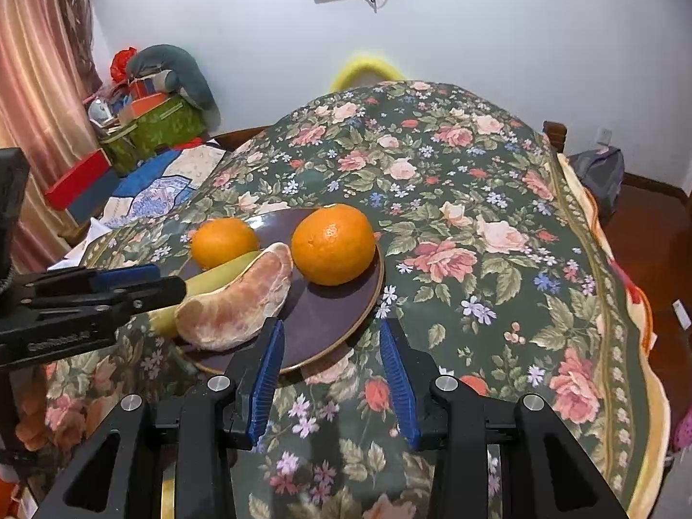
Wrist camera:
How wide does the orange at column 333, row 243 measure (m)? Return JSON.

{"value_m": 0.064}

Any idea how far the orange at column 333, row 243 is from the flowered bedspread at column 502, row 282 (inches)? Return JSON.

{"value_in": 5.5}

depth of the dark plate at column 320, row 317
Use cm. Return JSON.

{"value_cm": 22.0}

